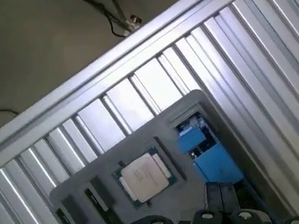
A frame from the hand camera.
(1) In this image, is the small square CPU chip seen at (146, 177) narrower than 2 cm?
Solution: no
